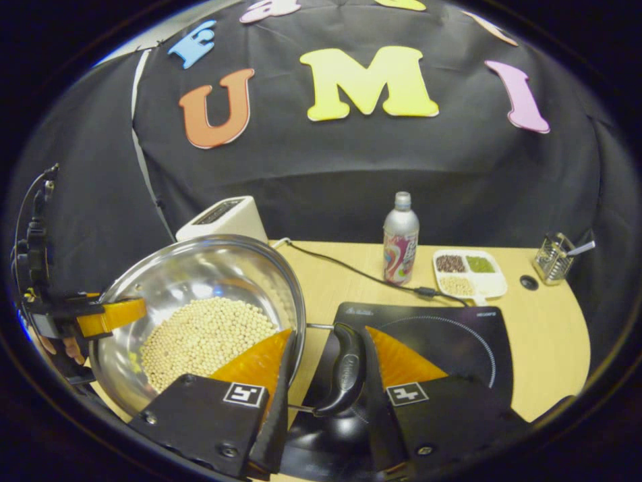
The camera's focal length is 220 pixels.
sensor-to-point at (228, 180) distance	66.7 centimeters
viewer distance to the point at (150, 166)	68.0 centimeters
the point at (297, 138) distance from lens	55.7 centimeters
larger camera distance the point at (205, 347) or the point at (278, 211)	the point at (278, 211)
depth to the point at (351, 266)	46.8 centimeters
the point at (429, 128) depth	44.7 centimeters
